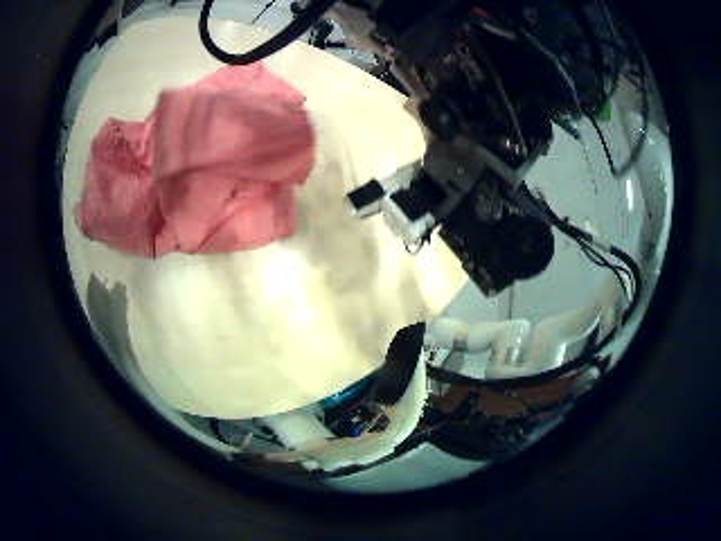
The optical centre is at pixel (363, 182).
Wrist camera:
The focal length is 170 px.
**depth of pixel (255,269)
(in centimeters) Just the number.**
18.2

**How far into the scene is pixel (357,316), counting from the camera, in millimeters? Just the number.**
254

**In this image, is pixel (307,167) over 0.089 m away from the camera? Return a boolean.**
true

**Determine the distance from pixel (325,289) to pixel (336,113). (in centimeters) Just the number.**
33.5

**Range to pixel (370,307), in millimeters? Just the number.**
277

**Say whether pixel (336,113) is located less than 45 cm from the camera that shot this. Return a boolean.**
true

